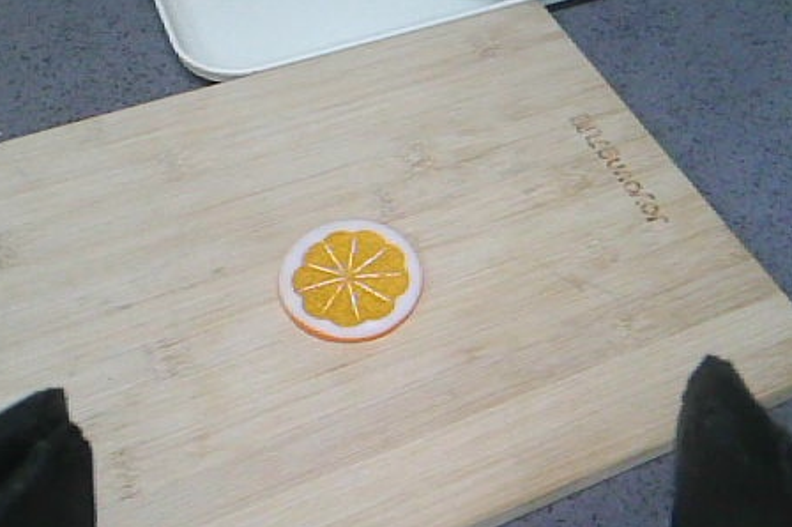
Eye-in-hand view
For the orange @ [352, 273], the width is 0.056 m.
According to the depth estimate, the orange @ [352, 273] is 0.343 m from the camera.
